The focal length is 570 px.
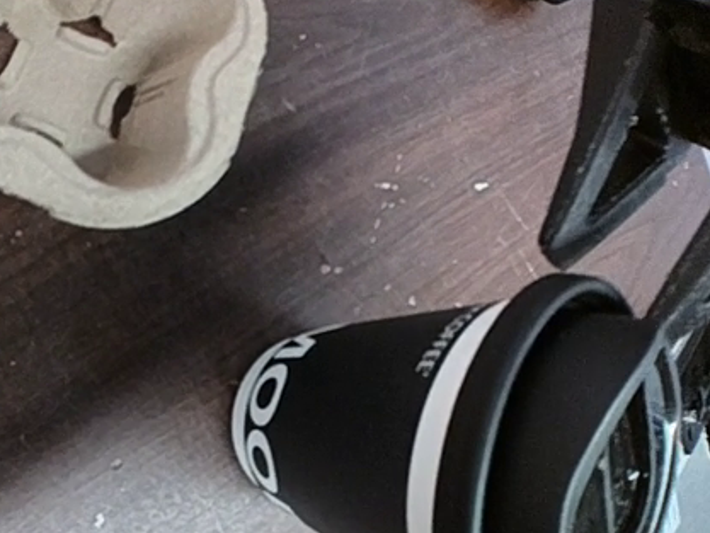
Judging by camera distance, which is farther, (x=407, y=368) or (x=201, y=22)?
(x=201, y=22)

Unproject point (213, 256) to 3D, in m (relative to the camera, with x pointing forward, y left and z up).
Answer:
(0.193, 0.048, 0.004)

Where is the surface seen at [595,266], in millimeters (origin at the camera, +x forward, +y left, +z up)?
(334, -148, 2)

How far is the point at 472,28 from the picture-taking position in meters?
0.299

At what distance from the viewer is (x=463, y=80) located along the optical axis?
0.285 metres

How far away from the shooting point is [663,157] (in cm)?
16.7

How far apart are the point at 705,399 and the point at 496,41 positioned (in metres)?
0.320

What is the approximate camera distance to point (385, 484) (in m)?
0.109

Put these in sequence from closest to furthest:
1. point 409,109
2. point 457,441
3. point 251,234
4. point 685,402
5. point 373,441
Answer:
point 457,441
point 373,441
point 251,234
point 409,109
point 685,402

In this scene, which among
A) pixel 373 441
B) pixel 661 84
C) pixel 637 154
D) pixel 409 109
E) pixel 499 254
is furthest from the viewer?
pixel 499 254

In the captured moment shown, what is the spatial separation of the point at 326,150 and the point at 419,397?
139mm

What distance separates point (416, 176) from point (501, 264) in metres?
0.065

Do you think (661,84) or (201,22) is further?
(201,22)

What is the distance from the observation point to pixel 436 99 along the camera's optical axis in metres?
0.270

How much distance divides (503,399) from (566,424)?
0.039 feet

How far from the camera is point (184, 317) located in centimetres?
18.3

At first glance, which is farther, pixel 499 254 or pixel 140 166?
pixel 499 254

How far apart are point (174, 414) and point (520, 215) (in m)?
0.202

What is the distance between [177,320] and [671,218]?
40.4cm

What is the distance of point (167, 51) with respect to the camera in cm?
18.0

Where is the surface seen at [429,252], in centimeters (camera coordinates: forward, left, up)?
(25.2, -3.3, 0.6)

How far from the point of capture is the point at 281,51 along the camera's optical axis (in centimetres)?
22.2

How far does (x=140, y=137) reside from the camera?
0.166 meters
